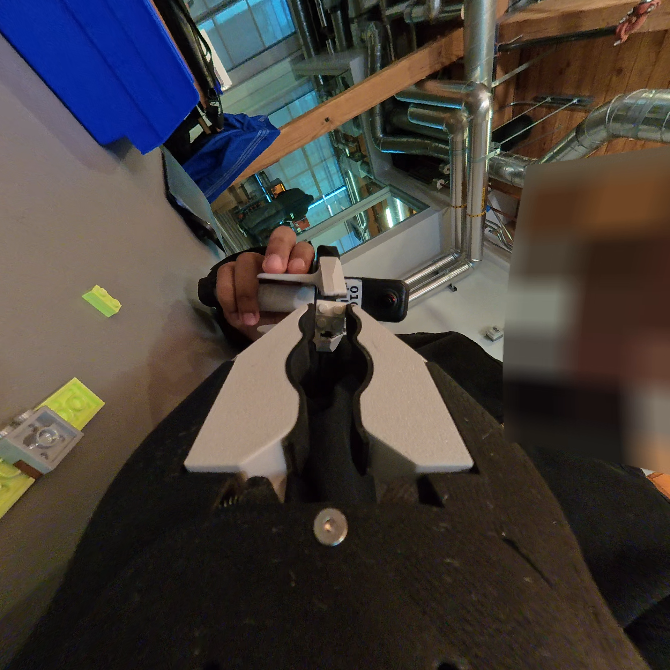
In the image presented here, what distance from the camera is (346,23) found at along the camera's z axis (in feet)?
12.208

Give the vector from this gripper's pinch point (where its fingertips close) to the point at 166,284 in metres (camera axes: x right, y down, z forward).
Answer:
(-0.146, -0.030, 0.092)

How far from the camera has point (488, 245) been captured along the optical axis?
10.808 ft

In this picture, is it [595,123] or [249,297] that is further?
[595,123]

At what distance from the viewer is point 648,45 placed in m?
1.778

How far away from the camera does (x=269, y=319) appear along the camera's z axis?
25.5 cm

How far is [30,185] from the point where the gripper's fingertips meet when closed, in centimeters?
18.3

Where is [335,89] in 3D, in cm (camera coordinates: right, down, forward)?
(0.3, -389.9, 446.5)

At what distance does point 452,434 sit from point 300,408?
0.132ft

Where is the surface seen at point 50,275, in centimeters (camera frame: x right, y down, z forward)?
(-14.0, -3.0, 13.9)

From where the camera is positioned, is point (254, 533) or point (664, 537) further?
point (664, 537)

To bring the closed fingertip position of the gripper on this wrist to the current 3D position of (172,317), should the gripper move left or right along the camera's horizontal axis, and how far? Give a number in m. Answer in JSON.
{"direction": "left", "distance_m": 0.130}

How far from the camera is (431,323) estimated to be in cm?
310.4

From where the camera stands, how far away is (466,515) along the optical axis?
5.5 centimetres

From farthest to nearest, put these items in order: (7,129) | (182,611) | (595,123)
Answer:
(595,123) > (7,129) > (182,611)

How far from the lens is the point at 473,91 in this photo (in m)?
2.030

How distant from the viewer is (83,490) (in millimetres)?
104

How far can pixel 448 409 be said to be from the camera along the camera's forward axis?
0.078 meters

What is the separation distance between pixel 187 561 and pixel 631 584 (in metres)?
0.343

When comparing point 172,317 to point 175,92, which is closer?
point 172,317

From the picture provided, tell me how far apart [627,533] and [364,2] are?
4742 millimetres

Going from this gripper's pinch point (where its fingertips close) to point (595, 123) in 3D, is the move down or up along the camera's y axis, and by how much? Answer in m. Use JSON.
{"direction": "up", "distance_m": 1.229}

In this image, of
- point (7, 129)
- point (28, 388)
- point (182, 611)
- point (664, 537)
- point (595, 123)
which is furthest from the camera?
point (595, 123)

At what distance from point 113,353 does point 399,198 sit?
4.173m

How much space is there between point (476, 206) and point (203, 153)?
7.611 ft

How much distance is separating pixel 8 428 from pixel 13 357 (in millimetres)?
33

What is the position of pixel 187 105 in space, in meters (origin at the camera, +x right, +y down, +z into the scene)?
(-0.133, -0.207, 0.254)
